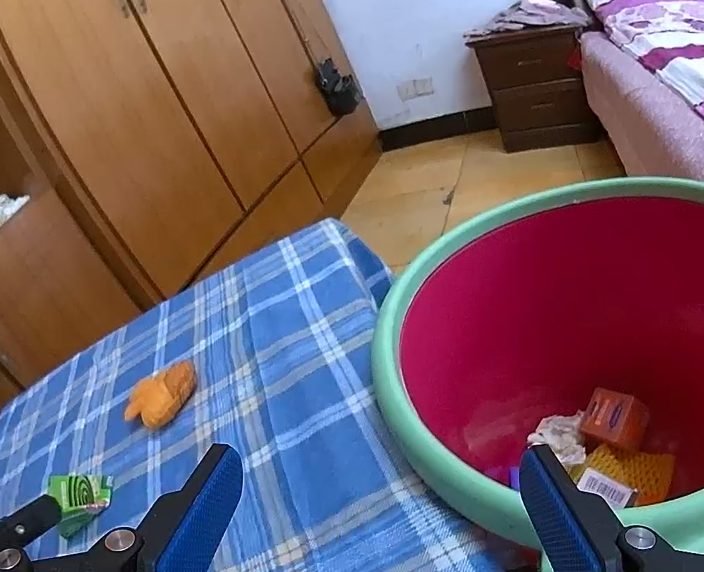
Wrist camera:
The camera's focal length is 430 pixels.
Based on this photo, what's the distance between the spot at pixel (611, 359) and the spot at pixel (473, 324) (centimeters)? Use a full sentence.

The spot at pixel (611, 359) and the spot at pixel (473, 324) sit about 14.4cm from each other.

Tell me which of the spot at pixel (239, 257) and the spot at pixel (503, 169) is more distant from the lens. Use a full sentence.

Given the spot at pixel (239, 257) and the spot at pixel (503, 169), the farther one from the lens is the spot at pixel (503, 169).

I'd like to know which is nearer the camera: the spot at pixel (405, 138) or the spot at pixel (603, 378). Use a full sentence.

Checking the spot at pixel (405, 138) against the spot at pixel (603, 378), the one with less depth is the spot at pixel (603, 378).

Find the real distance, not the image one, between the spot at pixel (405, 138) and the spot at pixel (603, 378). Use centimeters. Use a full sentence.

The direct distance between the spot at pixel (405, 138) and the spot at pixel (603, 378) works out to 202.0cm.

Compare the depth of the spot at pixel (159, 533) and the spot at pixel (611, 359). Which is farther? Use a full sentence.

Between the spot at pixel (159, 533) and the spot at pixel (611, 359), the more distant from the lens is the spot at pixel (611, 359).

